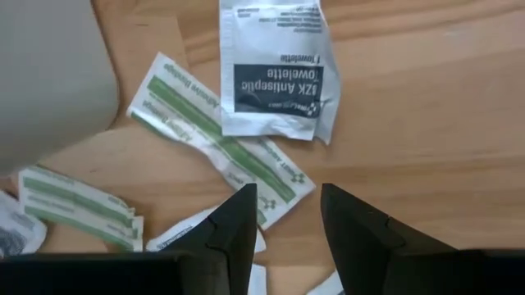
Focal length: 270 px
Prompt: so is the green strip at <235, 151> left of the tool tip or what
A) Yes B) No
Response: A

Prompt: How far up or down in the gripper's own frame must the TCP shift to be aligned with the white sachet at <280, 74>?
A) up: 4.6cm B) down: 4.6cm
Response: A

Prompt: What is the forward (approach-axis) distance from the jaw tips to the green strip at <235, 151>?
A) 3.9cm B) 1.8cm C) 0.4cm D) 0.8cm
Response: B

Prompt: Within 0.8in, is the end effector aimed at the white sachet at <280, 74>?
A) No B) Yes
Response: A

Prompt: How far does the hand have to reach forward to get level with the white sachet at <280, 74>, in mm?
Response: 14mm

